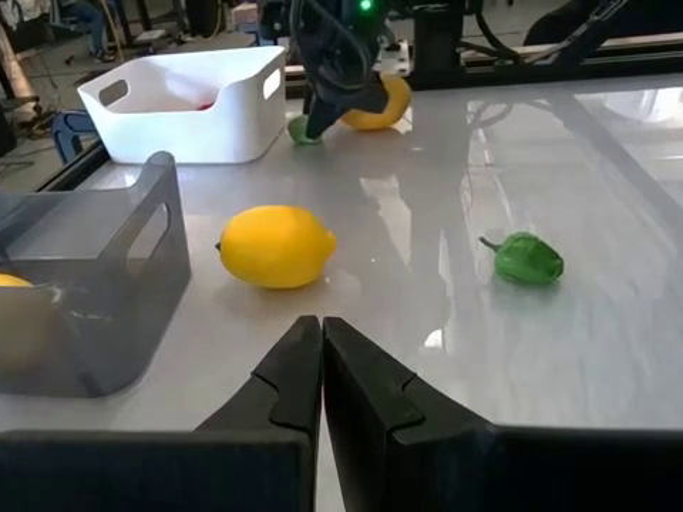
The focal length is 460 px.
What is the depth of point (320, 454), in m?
0.200
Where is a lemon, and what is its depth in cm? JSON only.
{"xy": [276, 243], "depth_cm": 26.3}
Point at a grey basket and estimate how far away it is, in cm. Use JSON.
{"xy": [59, 339], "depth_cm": 21.3}
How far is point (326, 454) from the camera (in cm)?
20.0
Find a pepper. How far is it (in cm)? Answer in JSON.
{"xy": [527, 260], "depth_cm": 25.5}
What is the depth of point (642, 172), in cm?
34.7
